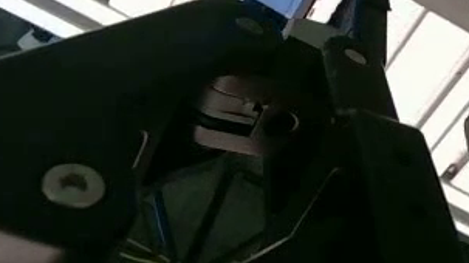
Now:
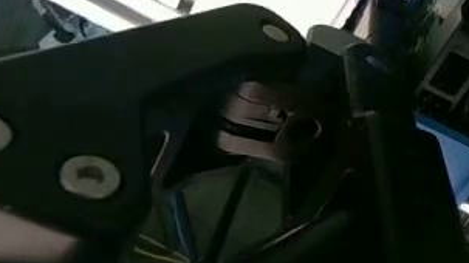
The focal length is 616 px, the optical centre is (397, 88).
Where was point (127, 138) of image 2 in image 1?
on the gripper
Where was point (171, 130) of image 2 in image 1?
on the gripper
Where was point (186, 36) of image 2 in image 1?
on the gripper
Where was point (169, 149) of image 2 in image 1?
on the gripper
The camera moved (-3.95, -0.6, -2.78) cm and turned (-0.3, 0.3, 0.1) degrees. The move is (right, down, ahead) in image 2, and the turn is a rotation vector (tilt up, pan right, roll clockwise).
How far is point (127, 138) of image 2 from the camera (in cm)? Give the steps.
Same point in image 1: it moves with the camera, so can't triangulate
Depth ≈ 7.7 cm
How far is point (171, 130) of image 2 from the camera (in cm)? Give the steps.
Same point in image 1: it moves with the camera, so can't triangulate
Depth ≈ 9.5 cm
